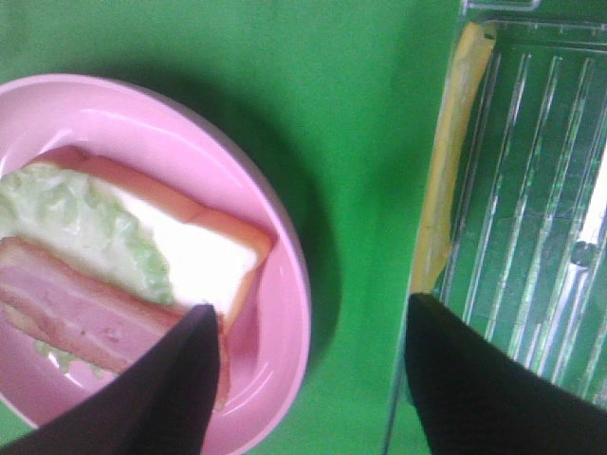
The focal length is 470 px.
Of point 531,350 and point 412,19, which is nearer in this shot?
point 412,19

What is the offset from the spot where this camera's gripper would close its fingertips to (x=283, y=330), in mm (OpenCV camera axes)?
(-10, 28, 113)

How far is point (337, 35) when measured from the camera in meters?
0.201

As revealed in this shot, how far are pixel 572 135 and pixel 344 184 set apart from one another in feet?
0.306

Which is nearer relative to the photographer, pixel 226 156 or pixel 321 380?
pixel 226 156

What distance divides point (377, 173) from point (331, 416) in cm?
13.5

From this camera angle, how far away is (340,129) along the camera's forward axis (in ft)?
0.695

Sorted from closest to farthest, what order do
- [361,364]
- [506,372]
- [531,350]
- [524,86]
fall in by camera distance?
[506,372] → [524,86] → [531,350] → [361,364]

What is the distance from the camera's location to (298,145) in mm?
219

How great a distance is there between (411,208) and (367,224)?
0.021m

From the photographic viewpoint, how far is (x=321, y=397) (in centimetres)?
25.4

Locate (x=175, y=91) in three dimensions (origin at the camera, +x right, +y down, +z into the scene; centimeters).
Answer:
(-6.1, -5.7, 22.7)

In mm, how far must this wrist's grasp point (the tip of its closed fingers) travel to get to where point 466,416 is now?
47

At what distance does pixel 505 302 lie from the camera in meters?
0.212

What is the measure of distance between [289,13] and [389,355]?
0.167 metres

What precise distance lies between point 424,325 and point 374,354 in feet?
0.473

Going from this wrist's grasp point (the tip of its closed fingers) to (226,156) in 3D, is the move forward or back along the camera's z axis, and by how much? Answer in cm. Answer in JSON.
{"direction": "forward", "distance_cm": 7.1}

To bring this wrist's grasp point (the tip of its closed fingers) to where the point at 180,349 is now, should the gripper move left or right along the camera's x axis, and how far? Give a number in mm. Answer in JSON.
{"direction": "left", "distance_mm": 24}

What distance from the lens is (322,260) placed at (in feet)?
0.759

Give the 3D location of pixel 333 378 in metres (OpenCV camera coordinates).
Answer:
(0.015, 0.088, 0.248)

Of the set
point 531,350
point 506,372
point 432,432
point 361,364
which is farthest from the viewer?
point 361,364

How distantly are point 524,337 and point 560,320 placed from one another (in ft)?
0.054

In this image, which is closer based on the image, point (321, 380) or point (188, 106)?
point (188, 106)

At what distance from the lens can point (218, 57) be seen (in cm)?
21.7

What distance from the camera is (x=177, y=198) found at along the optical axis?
227mm

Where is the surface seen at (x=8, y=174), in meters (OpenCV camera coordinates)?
(-0.145, -0.017, 0.235)

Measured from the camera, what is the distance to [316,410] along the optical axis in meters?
0.257
